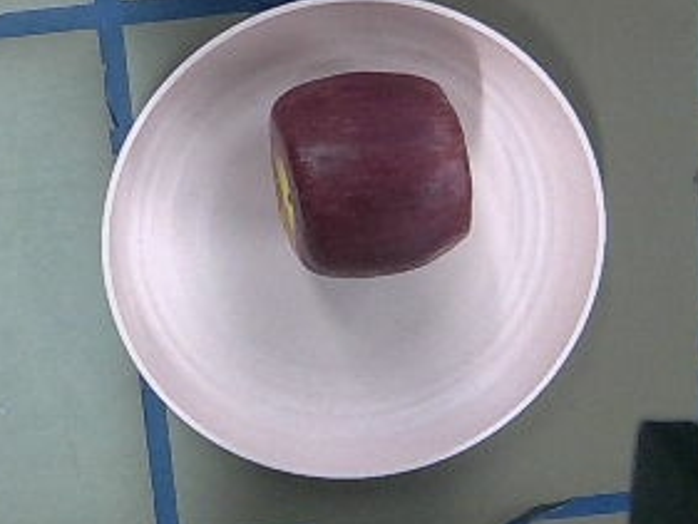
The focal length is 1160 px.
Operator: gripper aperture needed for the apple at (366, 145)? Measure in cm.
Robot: 6.7
